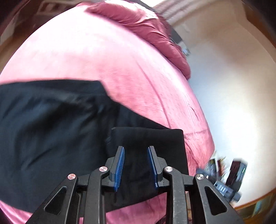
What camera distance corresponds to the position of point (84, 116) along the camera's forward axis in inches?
7.14

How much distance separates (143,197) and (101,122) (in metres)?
0.194

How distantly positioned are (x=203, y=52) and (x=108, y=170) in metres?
2.979

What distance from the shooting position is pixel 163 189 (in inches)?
2.71

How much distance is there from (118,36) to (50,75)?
51.8 cm

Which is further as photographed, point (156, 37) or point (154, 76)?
point (156, 37)

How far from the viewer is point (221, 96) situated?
1593 mm

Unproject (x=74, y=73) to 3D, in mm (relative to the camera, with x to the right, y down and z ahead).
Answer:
(-152, -117, 211)

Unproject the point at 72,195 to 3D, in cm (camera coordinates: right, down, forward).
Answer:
(-4.2, 4.9, 4.7)

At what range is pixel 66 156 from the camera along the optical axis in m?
0.137

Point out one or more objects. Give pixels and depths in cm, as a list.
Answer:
- pink bed (86, 51): 26.3 cm

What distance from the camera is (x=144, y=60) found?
1.728 ft

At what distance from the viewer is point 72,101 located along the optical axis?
0.552 ft

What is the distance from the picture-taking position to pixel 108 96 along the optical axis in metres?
0.248

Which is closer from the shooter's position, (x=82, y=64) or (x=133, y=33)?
(x=82, y=64)

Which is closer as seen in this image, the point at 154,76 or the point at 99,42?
the point at 99,42

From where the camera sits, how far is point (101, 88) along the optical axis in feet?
0.804

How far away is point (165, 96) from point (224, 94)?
1.984m
